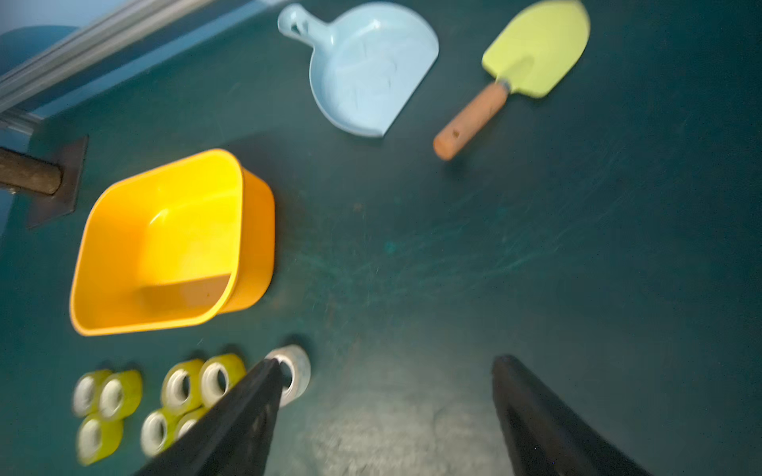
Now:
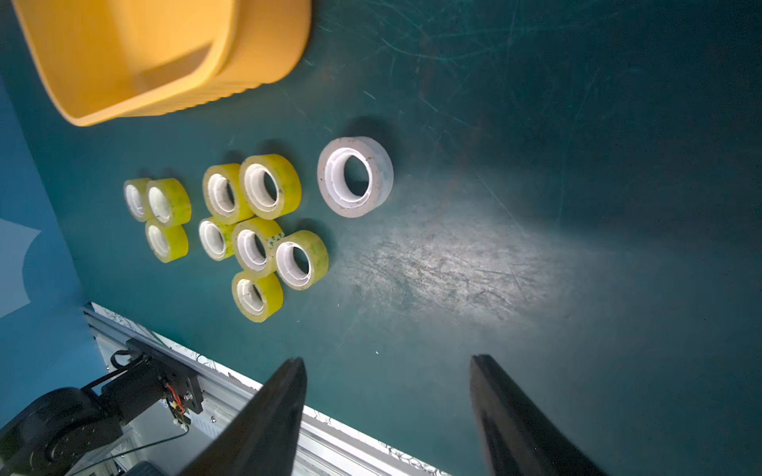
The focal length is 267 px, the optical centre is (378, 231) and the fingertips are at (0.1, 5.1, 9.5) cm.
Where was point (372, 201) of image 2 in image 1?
[293, 393]
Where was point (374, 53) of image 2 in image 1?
[304, 299]
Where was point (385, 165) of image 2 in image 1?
[304, 366]
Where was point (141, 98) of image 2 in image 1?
[150, 324]
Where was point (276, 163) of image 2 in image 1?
[231, 362]
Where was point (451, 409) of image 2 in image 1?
out of view
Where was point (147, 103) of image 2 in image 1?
[153, 327]
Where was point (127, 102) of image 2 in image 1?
[137, 325]
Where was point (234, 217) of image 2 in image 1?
[184, 408]
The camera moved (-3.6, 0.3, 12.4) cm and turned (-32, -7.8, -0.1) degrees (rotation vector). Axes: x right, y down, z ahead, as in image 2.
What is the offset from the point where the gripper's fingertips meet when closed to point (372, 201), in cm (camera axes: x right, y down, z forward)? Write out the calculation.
Match in image 1: (293, 393)
Lens distortion: small
Corrected for the turn = (293, 393) rotated by (32, 7.8, 0.1) degrees = (341, 225)
Shift in x = 341 - 372 = -31 px
Pixels from centre = 341 - 378 = -37 px
Depth = (focal length * move right - pixels from centre * move ahead) / shift = (267 * (-3.6) - (-37) * 12.4) / (-31) = (-961.2 - (-458.8)) / (-31) = -502.4 / (-31) = 16.2 cm
Right of the camera = (x - centre x) * depth / focal length = (372 - 378) * 16.2 / 267 = -0.4 cm
Down from the camera = (y - centre y) * depth / focal length = (201 - 231) * 16.2 / 267 = -1.8 cm
Offset = (right, down, depth) - fingertips = (-0.4, -1.8, 16.2) - (0.1, 5.1, 9.5) = (-0.5, -6.9, 6.7) cm
Would closing now pinch that exact spot? no
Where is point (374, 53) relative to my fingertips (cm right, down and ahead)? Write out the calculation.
Match in image 1: (304, 299)
Lens distortion: small, but non-square pixels can throw off triangulation
Estimated depth ≈ 15.7 cm
Right of the camera ≈ -0.3 cm
Down from the camera ≈ -9.7 cm
Offset = (right, down, depth) - fingertips = (-0.3, -9.7, 15.7) - (0.1, 5.1, 9.5) = (-0.4, -14.8, 6.2) cm
Would closing now pinch that exact spot? no
